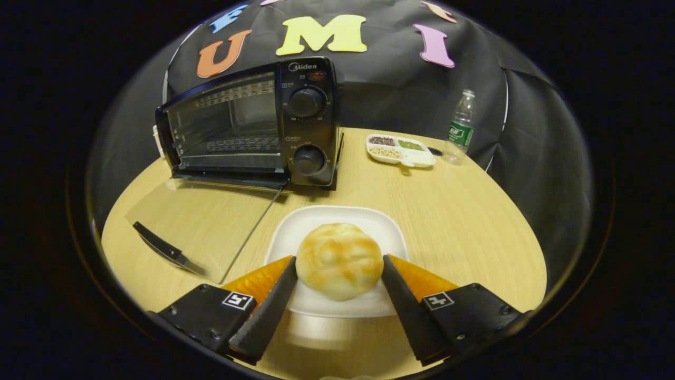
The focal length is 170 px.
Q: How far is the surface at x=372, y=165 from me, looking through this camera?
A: Looks like 0.333 m.
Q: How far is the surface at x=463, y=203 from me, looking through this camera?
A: Looks like 0.241 m.
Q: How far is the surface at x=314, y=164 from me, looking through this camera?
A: Looks like 0.205 m.
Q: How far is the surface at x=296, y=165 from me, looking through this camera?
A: Looks like 0.212 m.
